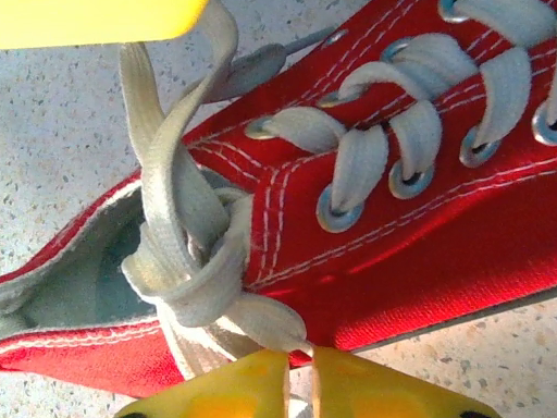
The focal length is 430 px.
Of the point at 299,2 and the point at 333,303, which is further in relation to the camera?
the point at 299,2

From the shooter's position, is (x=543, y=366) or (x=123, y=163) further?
(x=123, y=163)

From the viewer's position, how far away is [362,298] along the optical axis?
94mm

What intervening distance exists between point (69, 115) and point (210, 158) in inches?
6.36

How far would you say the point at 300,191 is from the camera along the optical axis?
70 millimetres

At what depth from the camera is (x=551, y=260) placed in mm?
81

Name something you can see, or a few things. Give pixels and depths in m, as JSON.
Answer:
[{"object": "shoe", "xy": [467, 216], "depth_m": 0.087}]

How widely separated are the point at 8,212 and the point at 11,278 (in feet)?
0.450

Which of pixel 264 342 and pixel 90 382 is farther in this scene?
pixel 90 382

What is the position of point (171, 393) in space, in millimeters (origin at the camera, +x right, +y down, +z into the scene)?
(-18, 30, 70)

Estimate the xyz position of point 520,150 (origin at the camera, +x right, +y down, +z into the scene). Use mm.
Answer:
(47, -11, 80)

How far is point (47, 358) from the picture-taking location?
10.8 cm

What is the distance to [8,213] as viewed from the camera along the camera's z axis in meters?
0.225

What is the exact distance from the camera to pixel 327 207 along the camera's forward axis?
0.072 meters

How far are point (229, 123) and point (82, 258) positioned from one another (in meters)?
0.052

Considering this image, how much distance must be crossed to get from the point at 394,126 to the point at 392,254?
0.101 feet

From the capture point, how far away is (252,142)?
0.076 metres

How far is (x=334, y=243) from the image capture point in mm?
77
